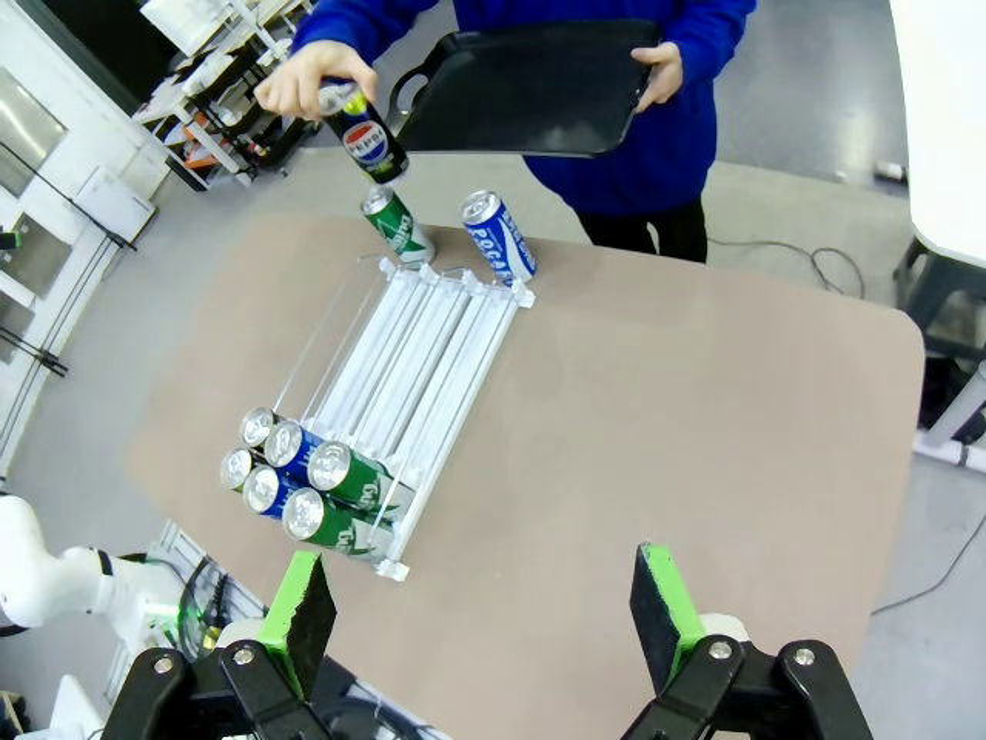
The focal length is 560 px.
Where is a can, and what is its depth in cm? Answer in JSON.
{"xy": [487, 219], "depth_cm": 61.5}
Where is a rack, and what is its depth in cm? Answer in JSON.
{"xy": [385, 381], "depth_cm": 72.5}
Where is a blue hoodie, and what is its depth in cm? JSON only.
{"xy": [655, 173], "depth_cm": 88.0}
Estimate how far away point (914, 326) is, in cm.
49.2
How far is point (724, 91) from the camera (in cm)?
189.7
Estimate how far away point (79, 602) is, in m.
0.696
